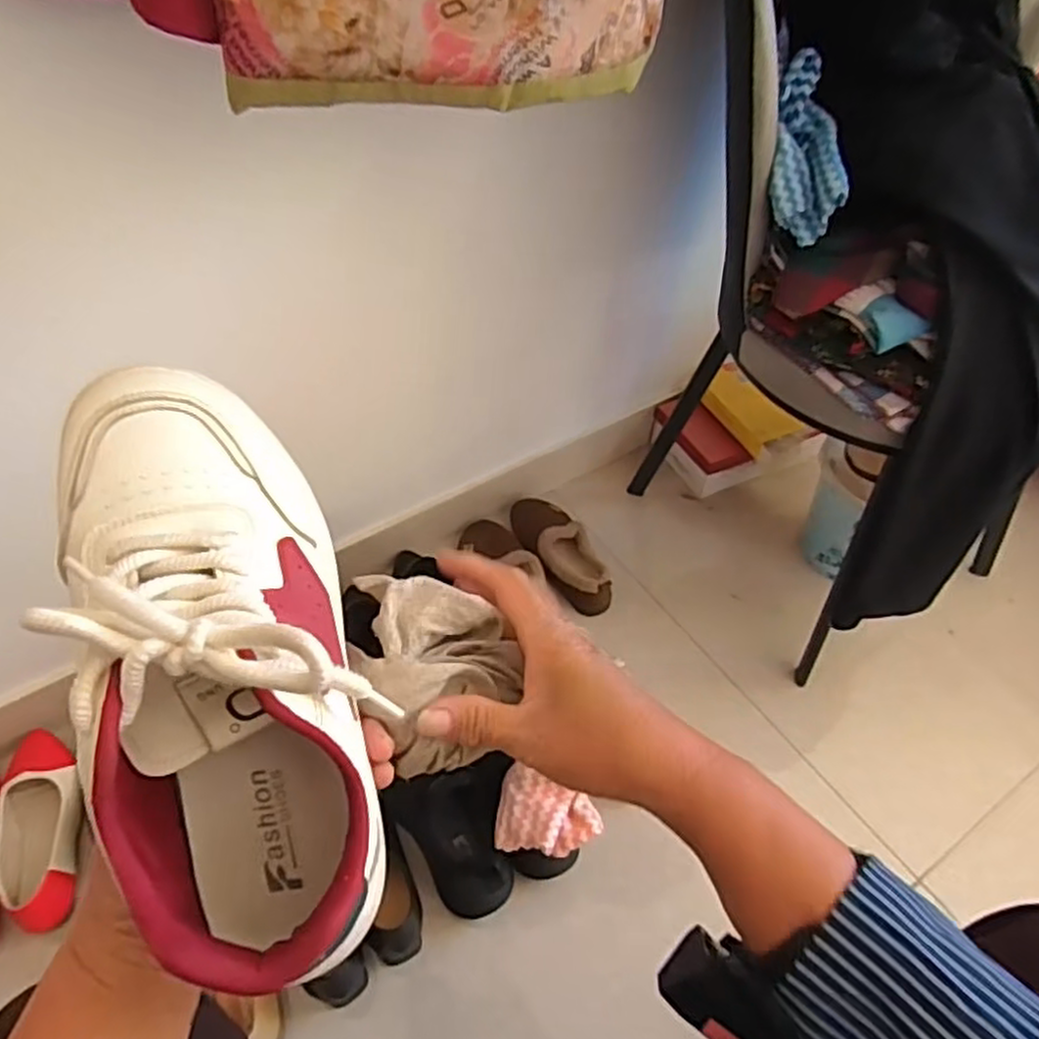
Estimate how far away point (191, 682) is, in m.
0.22
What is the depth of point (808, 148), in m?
0.72
